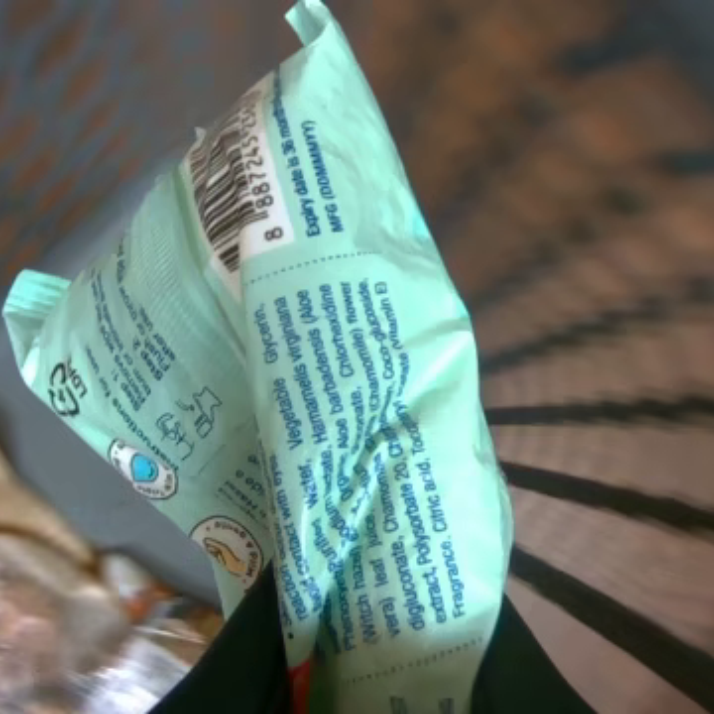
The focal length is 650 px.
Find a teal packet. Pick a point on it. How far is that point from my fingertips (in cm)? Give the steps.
Where the fingertips would meet: pixel (368, 587), depth ≈ 9.5 cm
Teal packet: pixel (268, 308), depth ≈ 7.6 cm
Ahead = object depth - fingertip depth = 7.6 - 9.5 = -1.9 cm
Right of the fingertips ≈ -1.1 cm
Down from the fingertips ≈ -4.0 cm
Distance = √(ahead² + right² + down²) = √((-1.9)² + (-1.1)² + (-4.0)²) = 4.6 cm
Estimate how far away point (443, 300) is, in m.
0.08
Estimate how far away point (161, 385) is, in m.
0.09
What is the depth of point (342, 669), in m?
0.07
